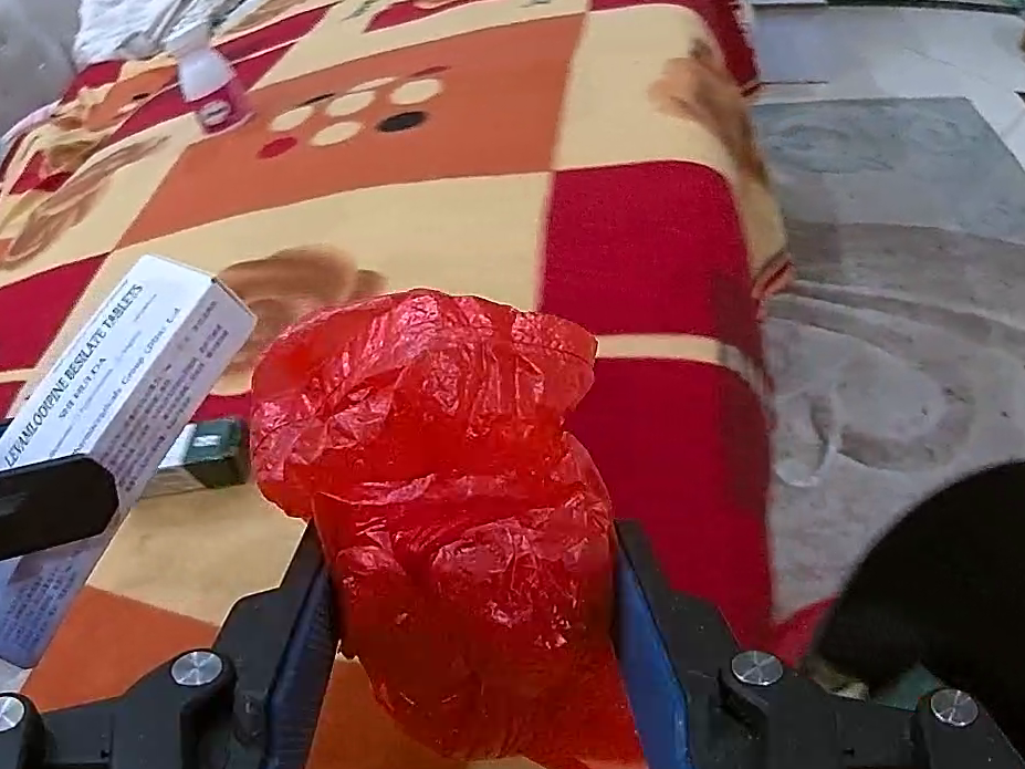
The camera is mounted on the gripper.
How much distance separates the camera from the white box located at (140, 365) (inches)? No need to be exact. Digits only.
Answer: 6
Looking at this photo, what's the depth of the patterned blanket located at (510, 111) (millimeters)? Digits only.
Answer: 427
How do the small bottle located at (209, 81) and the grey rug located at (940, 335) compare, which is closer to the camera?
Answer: small bottle
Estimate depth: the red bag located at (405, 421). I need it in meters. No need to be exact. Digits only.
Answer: 0.10
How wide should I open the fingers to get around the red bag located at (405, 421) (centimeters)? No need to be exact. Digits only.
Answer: 4
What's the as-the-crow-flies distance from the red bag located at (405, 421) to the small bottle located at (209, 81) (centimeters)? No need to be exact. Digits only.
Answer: 56
